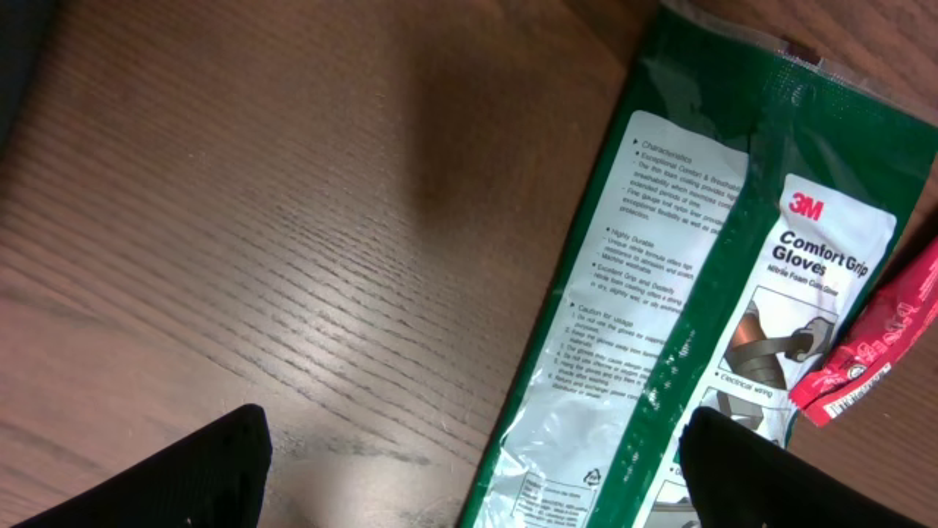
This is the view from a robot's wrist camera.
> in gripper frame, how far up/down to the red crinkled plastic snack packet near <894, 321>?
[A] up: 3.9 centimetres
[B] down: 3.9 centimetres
[B] down: 3.9 centimetres
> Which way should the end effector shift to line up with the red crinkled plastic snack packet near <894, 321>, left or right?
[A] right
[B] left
[A] right
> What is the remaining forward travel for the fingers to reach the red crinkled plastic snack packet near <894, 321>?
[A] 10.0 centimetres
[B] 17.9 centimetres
[A] 10.0 centimetres
